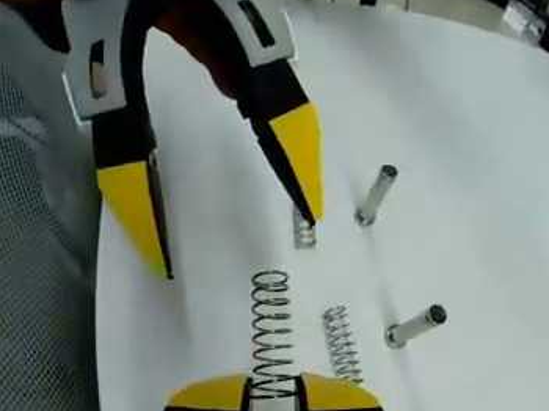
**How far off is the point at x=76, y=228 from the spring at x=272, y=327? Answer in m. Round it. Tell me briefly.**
Somewhere around 0.18 m.

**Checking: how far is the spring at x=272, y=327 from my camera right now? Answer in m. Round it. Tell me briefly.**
About 0.20 m from the camera.

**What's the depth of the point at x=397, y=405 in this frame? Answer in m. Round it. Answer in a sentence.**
It's 0.17 m away.

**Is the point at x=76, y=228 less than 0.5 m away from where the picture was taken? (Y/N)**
Y

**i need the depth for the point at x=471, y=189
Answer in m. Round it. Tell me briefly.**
0.28 m, roughly.

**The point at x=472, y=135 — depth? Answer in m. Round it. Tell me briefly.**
0.33 m or so.

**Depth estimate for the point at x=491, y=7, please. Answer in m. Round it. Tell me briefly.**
Close to 3.28 m.

